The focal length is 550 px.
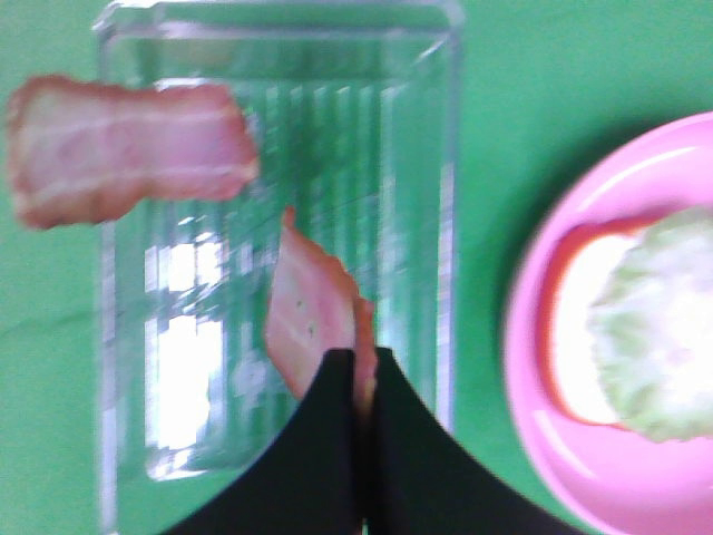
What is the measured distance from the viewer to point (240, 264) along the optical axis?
0.822 feet

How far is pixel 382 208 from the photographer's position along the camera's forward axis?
0.260 m

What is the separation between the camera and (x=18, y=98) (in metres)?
0.147

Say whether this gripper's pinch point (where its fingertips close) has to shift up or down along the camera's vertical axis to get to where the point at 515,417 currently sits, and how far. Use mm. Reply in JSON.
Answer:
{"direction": "down", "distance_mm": 47}

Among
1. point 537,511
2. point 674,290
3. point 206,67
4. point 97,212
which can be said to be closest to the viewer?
point 537,511

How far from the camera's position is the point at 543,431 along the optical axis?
26.8 cm

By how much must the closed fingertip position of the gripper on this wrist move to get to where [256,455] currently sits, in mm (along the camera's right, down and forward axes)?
(-45, 67, 136)

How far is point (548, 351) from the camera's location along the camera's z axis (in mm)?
261

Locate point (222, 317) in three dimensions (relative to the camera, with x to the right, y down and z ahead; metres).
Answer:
(-0.060, 0.034, 0.250)

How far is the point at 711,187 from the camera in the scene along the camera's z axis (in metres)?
0.278

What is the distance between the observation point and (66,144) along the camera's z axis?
0.165 meters

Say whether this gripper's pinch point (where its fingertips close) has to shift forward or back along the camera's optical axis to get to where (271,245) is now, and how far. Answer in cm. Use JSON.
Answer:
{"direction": "forward", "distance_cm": 13.2}

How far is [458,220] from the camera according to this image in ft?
0.869

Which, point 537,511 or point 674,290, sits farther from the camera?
point 674,290

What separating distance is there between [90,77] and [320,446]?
21.4cm

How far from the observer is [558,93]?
27.1 cm

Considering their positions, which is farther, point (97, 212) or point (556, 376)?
point (556, 376)

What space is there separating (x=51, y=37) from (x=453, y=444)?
0.237 meters

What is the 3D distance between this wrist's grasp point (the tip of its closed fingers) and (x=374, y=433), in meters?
0.035

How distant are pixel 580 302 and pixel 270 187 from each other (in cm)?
15.3

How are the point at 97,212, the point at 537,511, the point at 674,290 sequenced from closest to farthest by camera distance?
1. the point at 537,511
2. the point at 97,212
3. the point at 674,290

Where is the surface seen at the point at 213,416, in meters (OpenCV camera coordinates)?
(-0.064, 0.079, 0.252)

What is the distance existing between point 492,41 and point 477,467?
232mm

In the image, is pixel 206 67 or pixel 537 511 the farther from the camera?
pixel 206 67

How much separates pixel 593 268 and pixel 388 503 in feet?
0.719

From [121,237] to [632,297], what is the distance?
0.233 metres

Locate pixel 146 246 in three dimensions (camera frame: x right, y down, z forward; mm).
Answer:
(-92, 2, 243)
